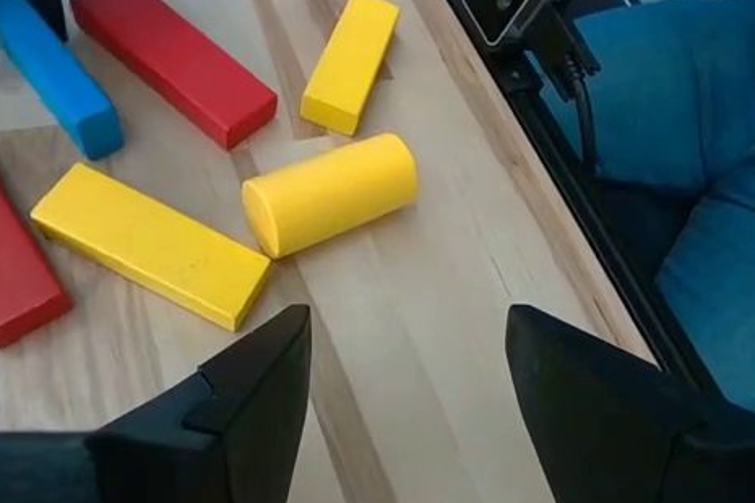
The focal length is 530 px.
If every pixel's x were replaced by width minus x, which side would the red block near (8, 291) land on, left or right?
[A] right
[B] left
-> A
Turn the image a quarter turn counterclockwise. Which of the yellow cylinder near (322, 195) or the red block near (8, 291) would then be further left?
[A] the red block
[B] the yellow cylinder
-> B
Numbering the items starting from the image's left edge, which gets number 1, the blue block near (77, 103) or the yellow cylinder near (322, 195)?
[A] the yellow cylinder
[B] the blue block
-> B
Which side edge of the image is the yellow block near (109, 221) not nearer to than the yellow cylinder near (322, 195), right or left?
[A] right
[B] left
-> A
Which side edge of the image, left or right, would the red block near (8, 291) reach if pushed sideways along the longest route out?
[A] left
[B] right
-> B
